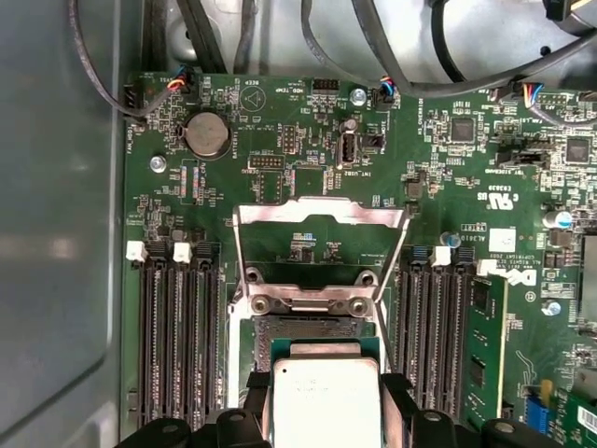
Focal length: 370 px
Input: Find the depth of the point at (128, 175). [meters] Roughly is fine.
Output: The point at (128, 175) sits about 0.18 meters away.
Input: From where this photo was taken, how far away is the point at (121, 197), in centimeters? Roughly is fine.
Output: It's about 18 centimeters away.
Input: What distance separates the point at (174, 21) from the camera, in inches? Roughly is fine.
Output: 7 inches from the camera.
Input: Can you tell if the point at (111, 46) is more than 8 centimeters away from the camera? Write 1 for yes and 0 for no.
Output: 1
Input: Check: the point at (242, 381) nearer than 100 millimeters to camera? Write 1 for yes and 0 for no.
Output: 0
